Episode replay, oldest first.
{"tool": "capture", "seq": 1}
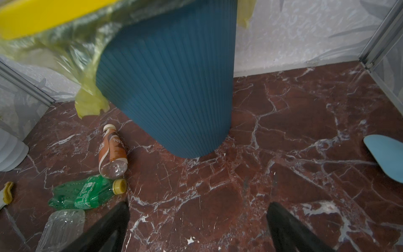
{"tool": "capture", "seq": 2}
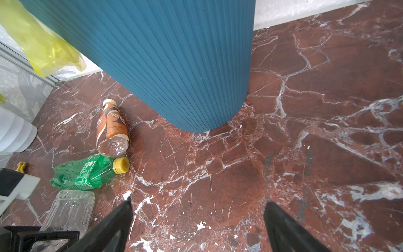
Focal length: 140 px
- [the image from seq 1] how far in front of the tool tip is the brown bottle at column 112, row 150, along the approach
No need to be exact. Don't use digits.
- two hundred fourteen millimetres
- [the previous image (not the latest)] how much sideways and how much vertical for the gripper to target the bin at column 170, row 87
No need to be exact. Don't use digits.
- left by twenty-six millimetres / up by fifty-four millimetres
